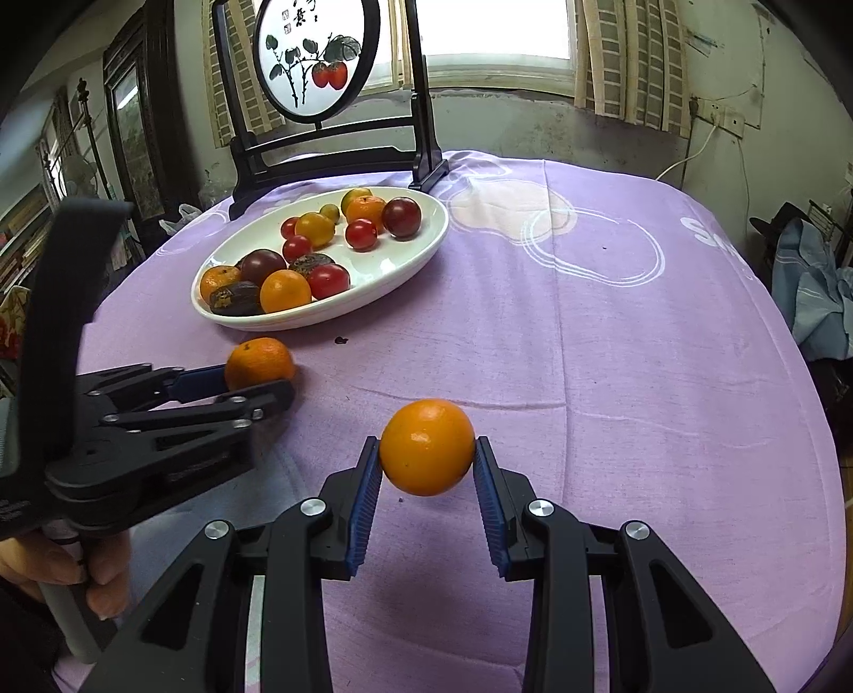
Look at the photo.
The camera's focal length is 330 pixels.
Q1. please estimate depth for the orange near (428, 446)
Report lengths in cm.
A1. Maybe 10.4 cm.

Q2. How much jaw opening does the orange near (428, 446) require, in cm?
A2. Roughly 3.3 cm.

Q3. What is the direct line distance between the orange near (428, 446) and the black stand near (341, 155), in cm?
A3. It's about 48.8 cm.

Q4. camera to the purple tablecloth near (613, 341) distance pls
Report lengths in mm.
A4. Somewhere near 197 mm.

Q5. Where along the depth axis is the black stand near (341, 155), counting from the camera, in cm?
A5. I'd estimate 42.1 cm.

